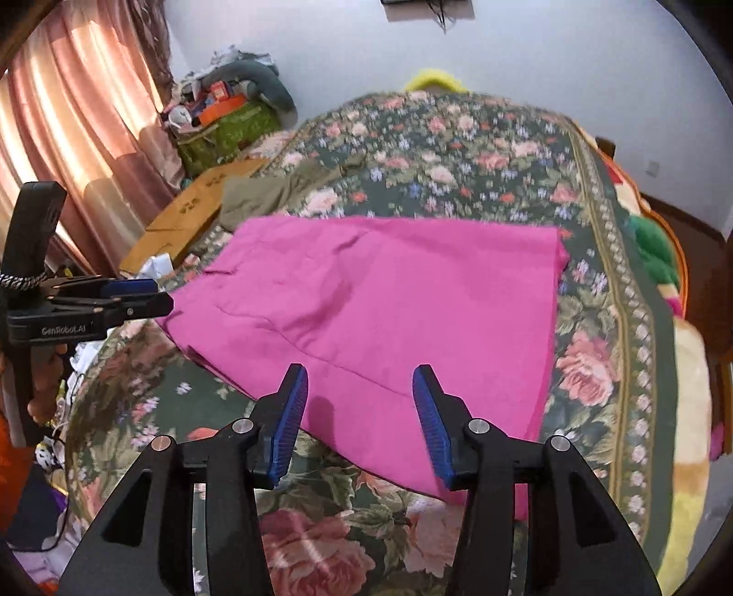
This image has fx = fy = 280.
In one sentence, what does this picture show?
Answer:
It shows a gripper's view of a pink piece of cloth spread on a floral-covered bed in a room, with a second hand-held gripper at the left.
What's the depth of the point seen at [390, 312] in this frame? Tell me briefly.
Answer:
Estimated at 206 mm.
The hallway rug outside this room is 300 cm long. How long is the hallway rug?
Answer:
300 cm
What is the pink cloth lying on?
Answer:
A floral cover
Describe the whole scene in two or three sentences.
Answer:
A folded pink cloth item lies on a bed-like surface with a dark green floral cover, with an olive cloth behind it. Black gripper jaws with blue pads reach in from the bottom, and another black gripper device is held by a hand at the left. Shiny curtains, a pile of assorted items and a pale wall are in the background.
